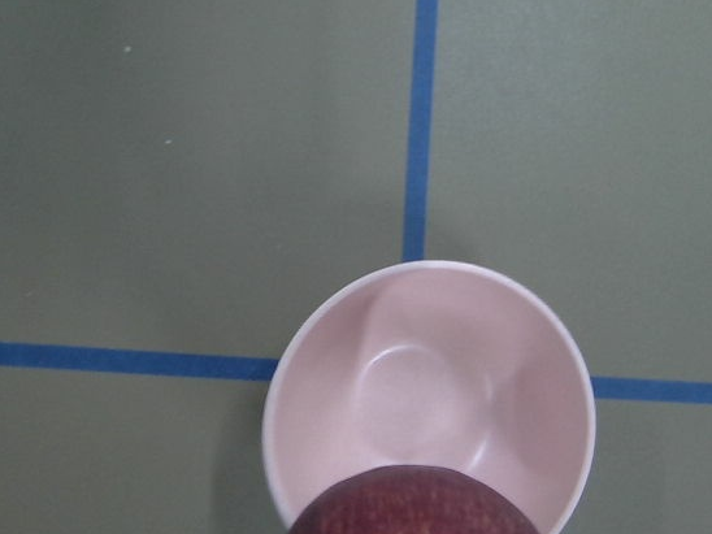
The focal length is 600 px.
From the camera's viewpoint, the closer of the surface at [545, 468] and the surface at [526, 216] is the surface at [545, 468].
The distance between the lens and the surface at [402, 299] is 9.4 inches.
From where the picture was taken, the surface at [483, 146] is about 11.0 inches away.
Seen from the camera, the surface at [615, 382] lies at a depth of 11.0 inches.
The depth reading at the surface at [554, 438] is 9.0 inches.
